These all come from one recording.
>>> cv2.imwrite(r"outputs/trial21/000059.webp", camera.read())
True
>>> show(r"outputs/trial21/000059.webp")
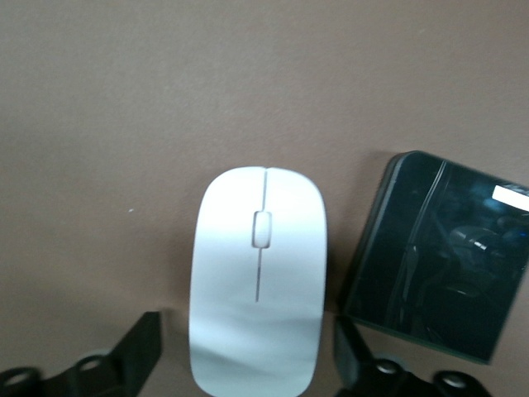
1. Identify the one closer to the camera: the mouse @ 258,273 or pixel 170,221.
the mouse @ 258,273
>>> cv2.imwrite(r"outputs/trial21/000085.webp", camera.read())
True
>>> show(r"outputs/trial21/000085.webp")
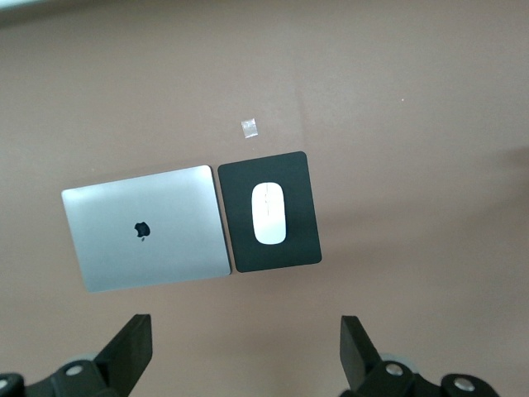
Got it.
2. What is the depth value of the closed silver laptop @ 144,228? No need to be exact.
61 centimetres
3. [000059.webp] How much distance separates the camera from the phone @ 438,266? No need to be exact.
14 centimetres
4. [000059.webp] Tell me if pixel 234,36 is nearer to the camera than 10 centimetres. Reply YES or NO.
NO
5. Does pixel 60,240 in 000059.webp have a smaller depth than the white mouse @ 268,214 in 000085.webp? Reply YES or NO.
YES
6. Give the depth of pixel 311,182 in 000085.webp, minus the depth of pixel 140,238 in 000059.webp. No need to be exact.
41 centimetres
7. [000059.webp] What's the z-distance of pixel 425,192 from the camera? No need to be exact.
14 centimetres
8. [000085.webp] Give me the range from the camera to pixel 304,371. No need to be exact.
63 centimetres
